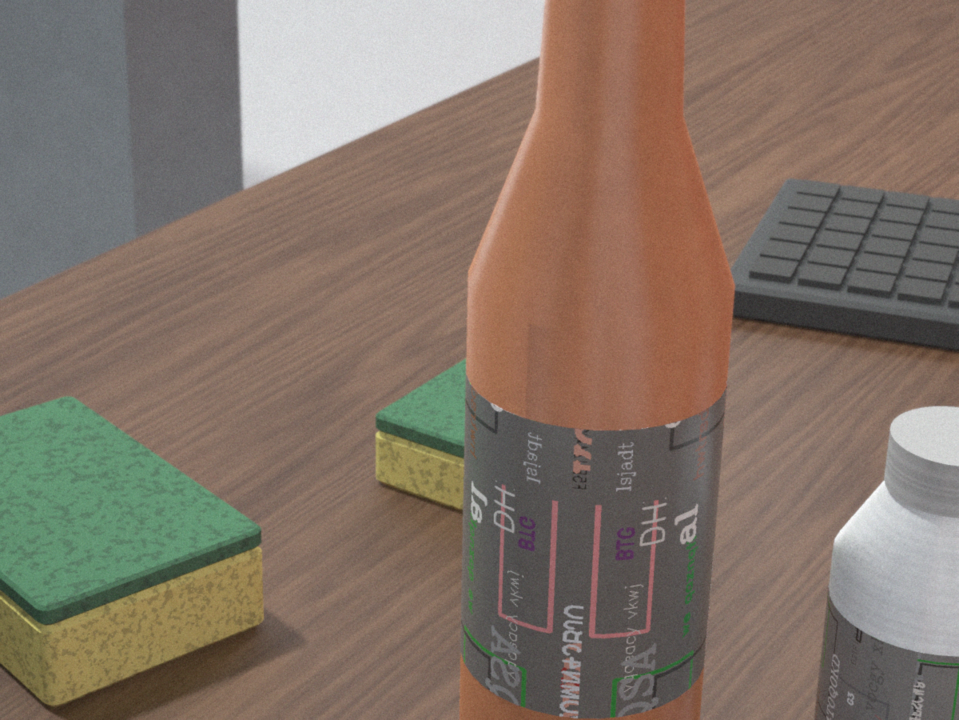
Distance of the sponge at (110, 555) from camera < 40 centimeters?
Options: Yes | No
No
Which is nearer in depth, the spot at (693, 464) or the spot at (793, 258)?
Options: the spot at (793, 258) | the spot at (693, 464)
the spot at (693, 464)
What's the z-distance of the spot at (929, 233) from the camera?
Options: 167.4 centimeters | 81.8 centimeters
81.8 centimeters
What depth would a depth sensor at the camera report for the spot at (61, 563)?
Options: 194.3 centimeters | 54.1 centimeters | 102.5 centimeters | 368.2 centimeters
54.1 centimeters
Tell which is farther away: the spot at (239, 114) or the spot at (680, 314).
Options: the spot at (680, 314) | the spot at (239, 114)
the spot at (239, 114)
